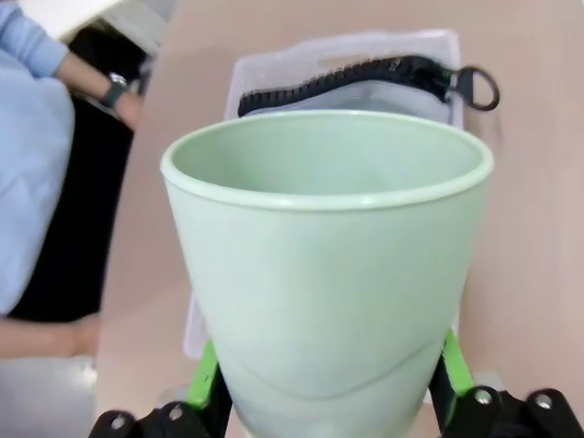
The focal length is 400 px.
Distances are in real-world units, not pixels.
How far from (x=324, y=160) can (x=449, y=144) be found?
4.7 cm

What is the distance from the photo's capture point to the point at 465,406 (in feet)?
0.299

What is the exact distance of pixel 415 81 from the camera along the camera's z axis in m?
0.268

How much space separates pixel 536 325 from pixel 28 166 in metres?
0.574

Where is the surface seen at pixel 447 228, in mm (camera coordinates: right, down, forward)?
(30, 2, 73)

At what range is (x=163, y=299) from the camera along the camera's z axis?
436 mm

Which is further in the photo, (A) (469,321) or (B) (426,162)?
(A) (469,321)

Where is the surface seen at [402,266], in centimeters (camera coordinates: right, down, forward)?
(2.1, 0.9, 7.2)

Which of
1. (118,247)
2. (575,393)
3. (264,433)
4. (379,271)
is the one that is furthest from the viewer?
(118,247)

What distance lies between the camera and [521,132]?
0.315 m

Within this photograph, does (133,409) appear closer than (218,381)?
No

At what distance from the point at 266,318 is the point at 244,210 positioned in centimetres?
2.6

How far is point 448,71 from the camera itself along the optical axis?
272 mm

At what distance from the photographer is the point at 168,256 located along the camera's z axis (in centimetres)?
44.8

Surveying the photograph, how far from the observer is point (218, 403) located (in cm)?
11.6

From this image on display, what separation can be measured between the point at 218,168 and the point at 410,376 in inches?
3.33

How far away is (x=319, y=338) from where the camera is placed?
80 millimetres

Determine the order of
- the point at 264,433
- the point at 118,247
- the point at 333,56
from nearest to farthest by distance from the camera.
1. the point at 264,433
2. the point at 333,56
3. the point at 118,247

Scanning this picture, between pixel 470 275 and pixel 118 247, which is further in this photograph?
pixel 118 247

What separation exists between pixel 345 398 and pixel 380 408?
0.55 inches

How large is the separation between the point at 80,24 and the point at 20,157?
587mm

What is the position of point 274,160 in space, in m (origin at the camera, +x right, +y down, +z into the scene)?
(-0.006, -0.021, 0.139)

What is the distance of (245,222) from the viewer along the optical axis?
6.9cm
